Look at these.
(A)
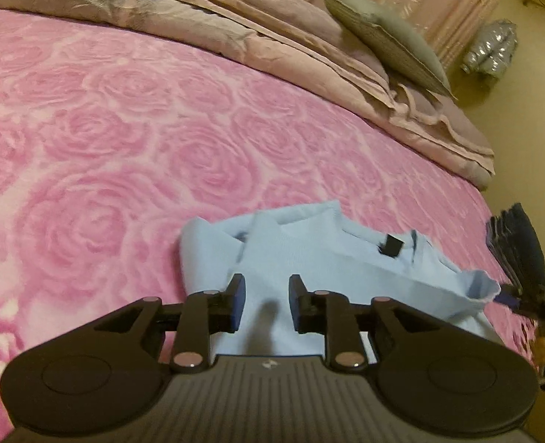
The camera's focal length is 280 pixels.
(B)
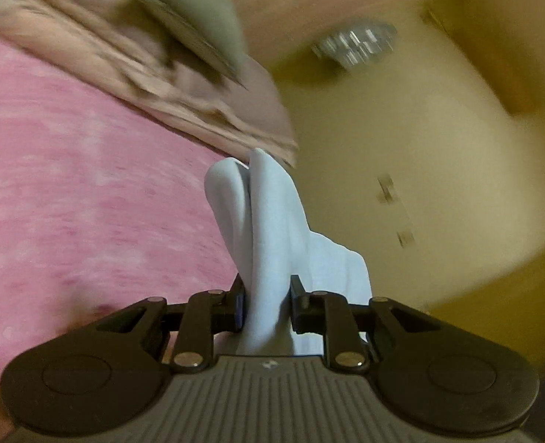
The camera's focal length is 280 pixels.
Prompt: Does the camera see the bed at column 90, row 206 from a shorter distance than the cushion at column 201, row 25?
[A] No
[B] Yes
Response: [B]

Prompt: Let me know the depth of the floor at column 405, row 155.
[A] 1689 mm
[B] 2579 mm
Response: [A]

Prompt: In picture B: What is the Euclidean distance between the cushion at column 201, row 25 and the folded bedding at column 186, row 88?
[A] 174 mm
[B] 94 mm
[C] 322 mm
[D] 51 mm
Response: [A]

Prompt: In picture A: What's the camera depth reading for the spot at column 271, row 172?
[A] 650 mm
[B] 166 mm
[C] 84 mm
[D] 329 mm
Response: [D]

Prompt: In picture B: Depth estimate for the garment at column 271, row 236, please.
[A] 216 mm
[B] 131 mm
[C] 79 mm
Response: [B]

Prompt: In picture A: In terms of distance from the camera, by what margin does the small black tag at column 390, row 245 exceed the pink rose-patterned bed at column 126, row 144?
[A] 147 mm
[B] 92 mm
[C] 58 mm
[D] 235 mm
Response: [B]

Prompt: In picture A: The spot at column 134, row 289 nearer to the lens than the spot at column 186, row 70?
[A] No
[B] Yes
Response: [B]

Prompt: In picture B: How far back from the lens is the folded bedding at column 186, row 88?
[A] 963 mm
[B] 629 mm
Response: [B]

